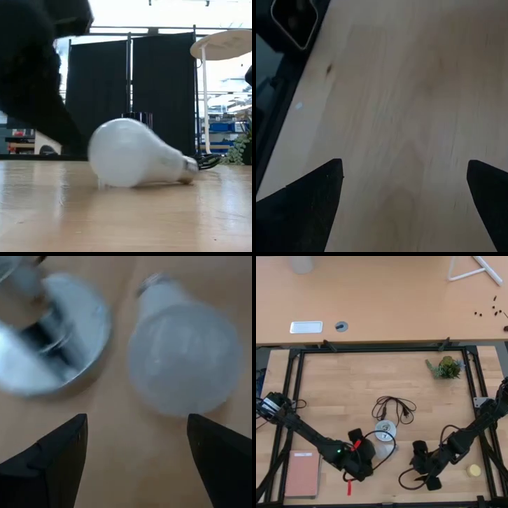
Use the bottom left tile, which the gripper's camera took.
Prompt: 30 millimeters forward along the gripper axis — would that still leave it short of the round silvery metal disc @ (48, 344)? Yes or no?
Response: yes

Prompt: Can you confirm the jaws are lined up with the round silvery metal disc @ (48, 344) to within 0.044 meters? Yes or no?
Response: no

